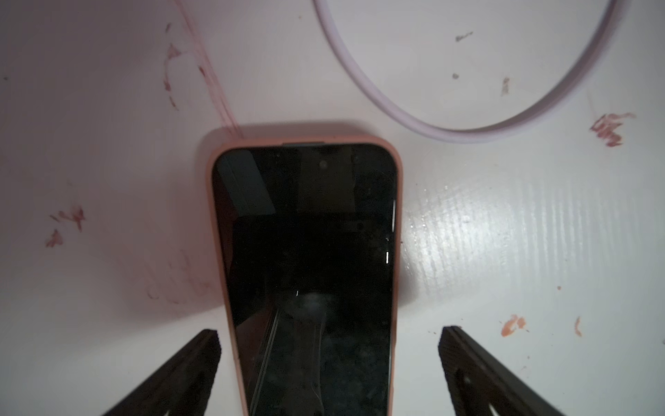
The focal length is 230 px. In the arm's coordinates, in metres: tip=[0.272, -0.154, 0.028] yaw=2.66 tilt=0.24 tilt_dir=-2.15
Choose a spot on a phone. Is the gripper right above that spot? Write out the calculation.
Phone: pixel (306, 234)
Where the gripper would land: (329, 318)
Error right in the picture ≈ -0.010 m
Error up in the picture ≈ 0.038 m
Picture right, in the arm's axes = (cos(yaw), sin(yaw)) = (cos(2.66), sin(2.66)) = (-0.886, 0.463)
Picture up, in the arm's axes = (-sin(yaw), cos(yaw)) = (-0.463, -0.886)
Move = error right × picture right + error up × picture up = -0.010 × (-0.886, 0.463) + 0.038 × (-0.463, -0.886) = (-0.009, -0.038) m
Goal = tip + move = (0.272, -0.154) + (-0.009, -0.038) = (0.263, -0.192) m
Distance to move = √((-0.009)² + (-0.038)²) = 0.039 m
Lined up (within 0.02 m)? 0.039 ≥ 0.02, so no
